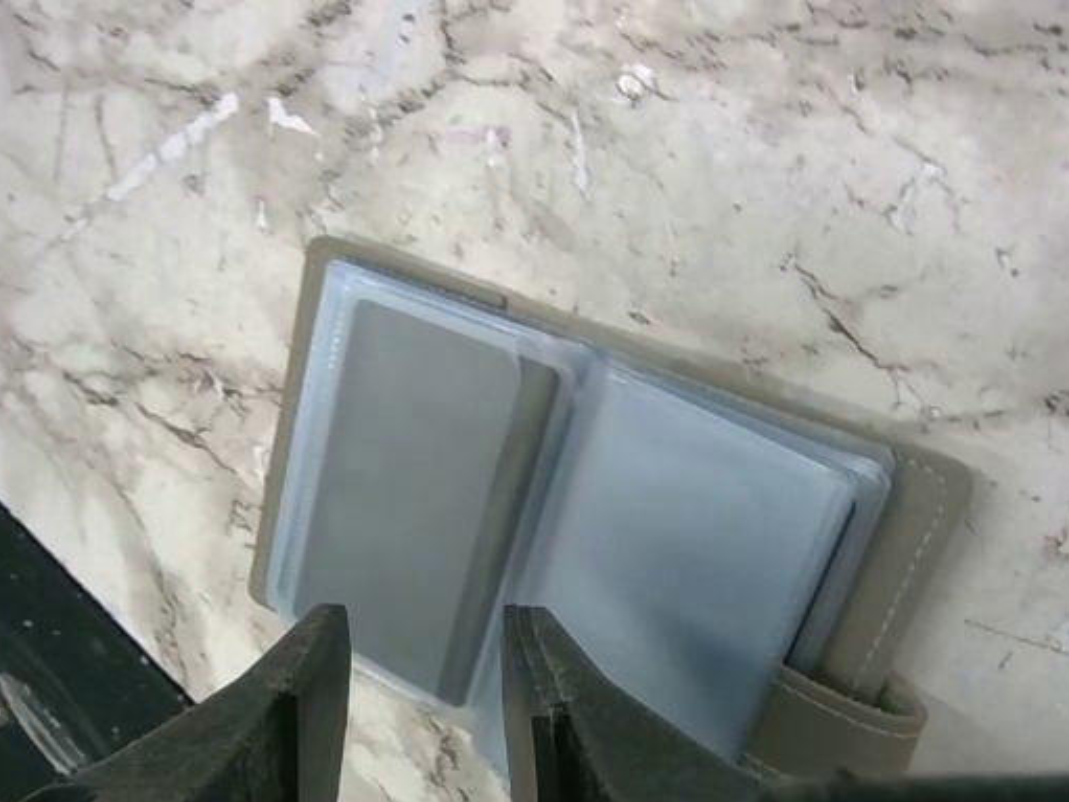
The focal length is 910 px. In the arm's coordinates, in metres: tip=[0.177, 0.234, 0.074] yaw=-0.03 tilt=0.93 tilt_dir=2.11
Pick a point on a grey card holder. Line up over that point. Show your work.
Grey card holder: at (519, 461)
Going straight down, the gripper lands at: (565, 571)
Gap right in the picture ≈ -0.015 m
Gap up in the picture ≈ 0.022 m
Picture right, in the arm's axes = (cos(yaw), sin(yaw)) = (cos(-0.03), sin(-0.03)) = (1.000, -0.030)
Picture up, in the arm's axes = (-sin(yaw), cos(yaw)) = (0.030, 1.000)
Move = gap right * picture right + gap up * picture up = -0.015 * (1.000, -0.030) + 0.022 * (0.030, 1.000) = (-0.014, 0.022) m
New position = tip + move = (0.177, 0.234) + (-0.014, 0.022) = (0.163, 0.256) m
Length of the move = sqrt((-0.014)^2 + 0.022^2) = 0.026 m
Already lined up (within 0.02 m)? 0.026 >= 0.02, so no
